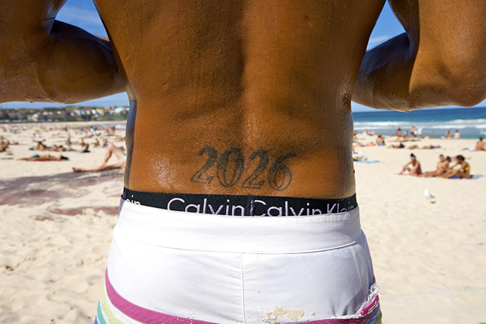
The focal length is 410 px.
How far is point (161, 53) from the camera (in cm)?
57.2
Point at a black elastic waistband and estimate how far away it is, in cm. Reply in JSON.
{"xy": [240, 203], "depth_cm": 57.0}
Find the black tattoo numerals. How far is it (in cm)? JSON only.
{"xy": [238, 163], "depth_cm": 58.0}
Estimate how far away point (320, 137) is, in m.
0.584
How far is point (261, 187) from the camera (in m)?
0.578
